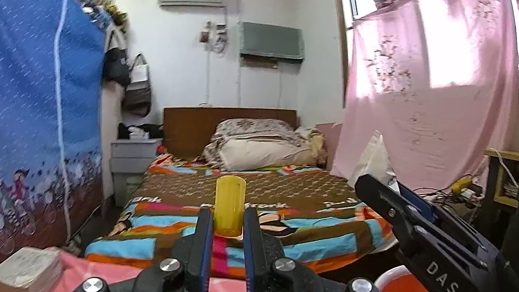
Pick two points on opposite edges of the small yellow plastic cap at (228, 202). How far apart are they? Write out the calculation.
Physical size ≈ 3.2 cm
Edge pixels: (226, 238), (231, 175)
Size in pixels = √((231 − 226)² + (238 − 175)²) = 63 px
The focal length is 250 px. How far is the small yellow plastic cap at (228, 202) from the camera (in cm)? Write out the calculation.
Distance from the camera = focal length × physical size ÷ size in pixels = 250 × 3.2 ÷ 63 = 12.7 cm
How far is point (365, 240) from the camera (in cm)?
66.4
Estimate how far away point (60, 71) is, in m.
1.006
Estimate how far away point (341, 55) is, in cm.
183.5
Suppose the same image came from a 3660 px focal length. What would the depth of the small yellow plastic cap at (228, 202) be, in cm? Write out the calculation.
Distance from the camera = focal length × physical size ÷ size in pixels = 3660 × 3.2 ÷ 63 = 185.9 cm
